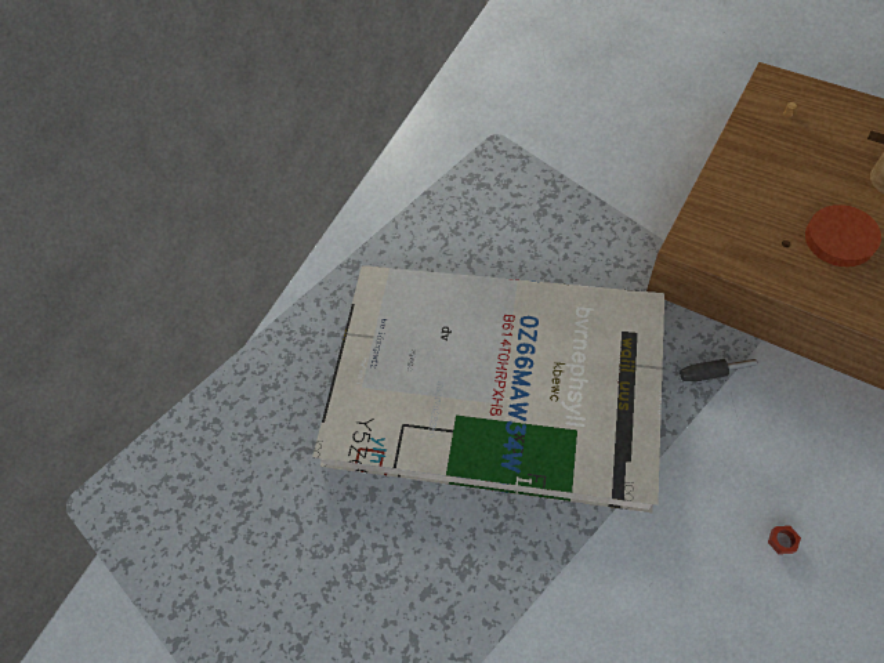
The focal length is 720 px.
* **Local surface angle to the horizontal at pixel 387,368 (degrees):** 0
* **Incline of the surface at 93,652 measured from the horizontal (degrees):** 0
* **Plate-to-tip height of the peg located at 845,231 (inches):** 0.3
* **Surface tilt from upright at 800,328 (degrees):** 0
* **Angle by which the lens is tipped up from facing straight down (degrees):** 28
